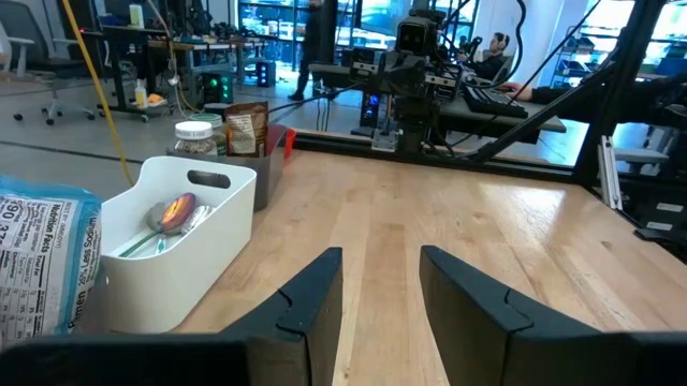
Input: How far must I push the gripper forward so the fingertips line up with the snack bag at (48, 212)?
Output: 8.7 centimeters
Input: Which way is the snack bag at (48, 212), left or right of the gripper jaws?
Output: left
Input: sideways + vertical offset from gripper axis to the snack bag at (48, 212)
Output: left by 18.3 centimeters; down by 2.2 centimeters
